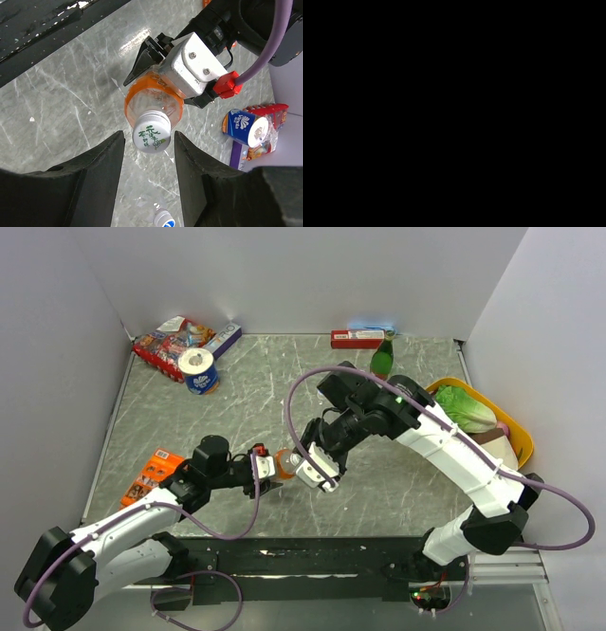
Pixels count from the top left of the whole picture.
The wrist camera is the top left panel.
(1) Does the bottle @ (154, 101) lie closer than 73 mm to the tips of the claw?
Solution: yes
